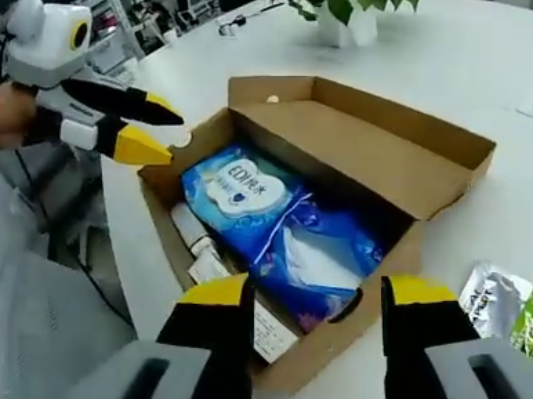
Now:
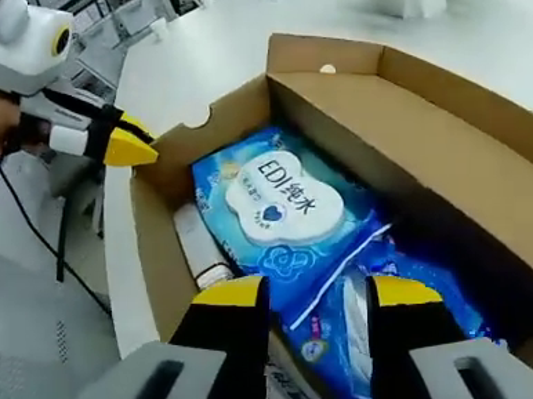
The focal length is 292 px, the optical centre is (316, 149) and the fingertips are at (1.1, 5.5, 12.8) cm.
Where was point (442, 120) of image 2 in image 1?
[355, 127]
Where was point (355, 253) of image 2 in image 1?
[289, 211]
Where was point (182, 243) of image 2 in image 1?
[178, 228]
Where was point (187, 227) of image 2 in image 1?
[180, 217]
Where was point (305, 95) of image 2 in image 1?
[257, 121]
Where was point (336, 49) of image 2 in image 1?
[278, 83]
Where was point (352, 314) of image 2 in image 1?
[289, 246]
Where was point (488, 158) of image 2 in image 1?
[383, 148]
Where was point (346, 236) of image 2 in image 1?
[286, 205]
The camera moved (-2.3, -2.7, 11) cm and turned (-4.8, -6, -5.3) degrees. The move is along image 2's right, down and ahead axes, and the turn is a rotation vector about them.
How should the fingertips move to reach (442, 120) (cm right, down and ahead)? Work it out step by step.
In image 1: (355, 127)
Lens distortion: too large to triangulate
Estimated depth ≈ 23.8 cm
Right of the camera ≈ 11.1 cm
Down from the camera ≈ -2.5 cm
Offset = (right, down, depth) − fingertips = (11.1, -2.5, 23.8) − (1.1, 5.5, 12.8) = (10.0, -8.0, 11.0) cm
Would the fingertips close on that exact spot? no
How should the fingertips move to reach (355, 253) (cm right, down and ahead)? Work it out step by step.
In image 1: (289, 211)
Lens distortion: small
Corrected for the turn = (289, 211) rotated by (4.8, 6, 5.3) degrees = (315, 184)
Disparity in y = 184 − 253 = -69 px
Pixels from centre = 184 − 149 = 35 px
Depth = (focal length × move down − pixels from centre × move ahead) / disparity = (292 × (-2.7) − 35 × 11) / (-69) = (-788.4 − 385) / (-69) = -1173.4 / (-69) = 17.0 cm
Right of the camera ≈ 2.4 cm
Down from the camera ≈ 6.4 cm
Offset = (right, down, depth) − fingertips = (2.4, 6.4, 17.0) − (1.1, 5.5, 12.8) = (1.3, 0.9, 4.2) cm
Would the fingertips close on that exact spot? no
